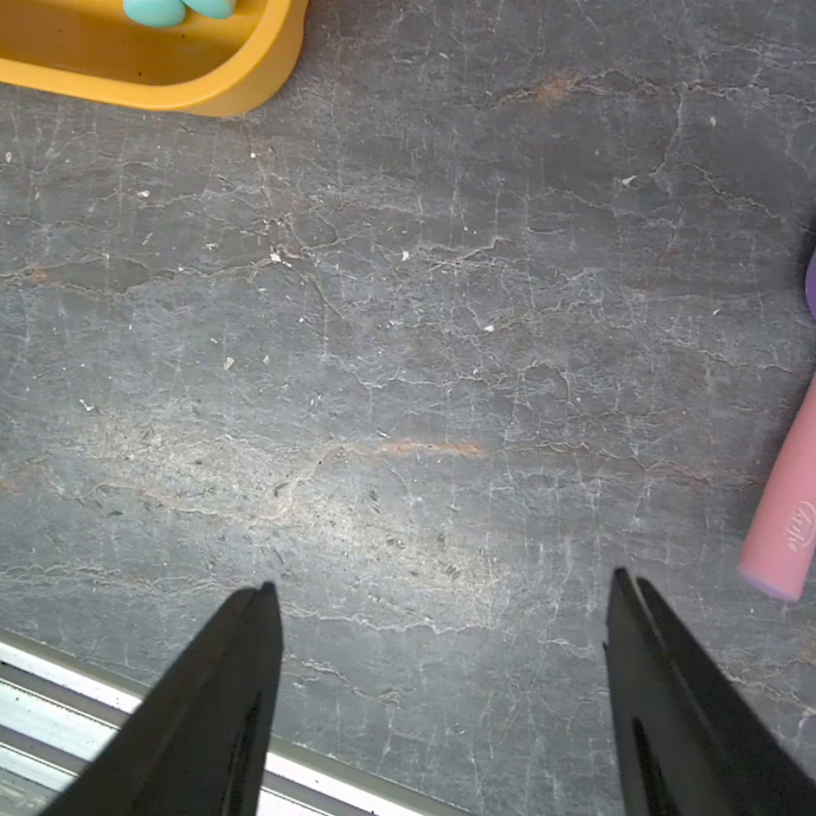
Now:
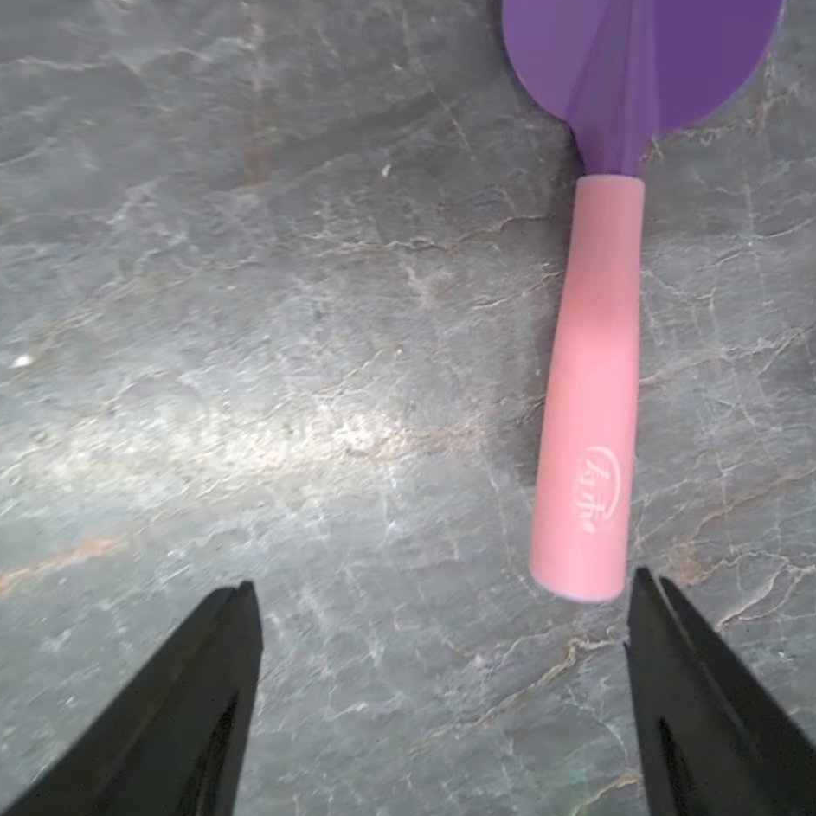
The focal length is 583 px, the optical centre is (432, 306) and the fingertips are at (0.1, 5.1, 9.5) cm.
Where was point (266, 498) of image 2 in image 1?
[573, 466]
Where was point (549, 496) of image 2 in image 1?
[766, 524]
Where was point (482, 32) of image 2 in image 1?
[790, 265]
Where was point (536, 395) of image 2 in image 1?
[756, 472]
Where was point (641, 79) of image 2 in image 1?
out of view
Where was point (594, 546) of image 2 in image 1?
[793, 561]
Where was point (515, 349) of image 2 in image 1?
[749, 441]
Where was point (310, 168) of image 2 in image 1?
[678, 294]
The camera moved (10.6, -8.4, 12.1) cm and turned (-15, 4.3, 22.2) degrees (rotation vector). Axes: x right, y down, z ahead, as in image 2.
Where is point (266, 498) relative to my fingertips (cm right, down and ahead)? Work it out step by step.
Match in image 1: (573, 466)
Lens distortion: small
With the camera's turn undone = (573, 466) rotated by (15, -4.3, -22.2) degrees = (544, 258)
Parallax in x = 544 − 266 = 278 px
Pixels from centre = 544 − 432 = 112 px
Depth = (focal length × move right − pixels from centre × move ahead) / parallax = (583 × 10.6 − 112 × 12.1) / 278 = (6179.8 − 1355.2) / 278 = 4824.6 / 278 = 17.4 cm
Right of the camera ≈ -5.0 cm
Down from the camera ≈ 5.3 cm
From the fingertips = (right, down, depth) − fingertips = (-5.0, 5.3, 17.4) − (0.1, 5.1, 9.5) = (-5.1, 0.2, 7.9) cm
If I closed now, would that point be between the fingertips? no
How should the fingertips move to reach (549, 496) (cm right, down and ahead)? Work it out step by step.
Match in image 1: (766, 524)
Lens distortion: small
With the camera's turn undone = (766, 524) rotated by (15, -4.3, -22.2) degrees = (726, 239)
Parallax in y = 239 − 496 = -257 px
Pixels from centre = 239 − 306 = -67 px
Depth = (focal length × move down − pixels from centre × move ahead) / parallax = (583 × (-8.4) − (-67) × 12.1) / (-257) = (-4897.2 − (-810.7)) / (-257) = -4086.5 / (-257) = 15.9 cm
Right of the camera ≈ 3.2 cm
Down from the camera ≈ 4.8 cm
From the fingertips = (right, down, depth) − fingertips = (3.2, 4.8, 15.9) − (0.1, 5.1, 9.5) = (3.1, -0.3, 6.4) cm
If I closed now, would that point be between the fingertips? no
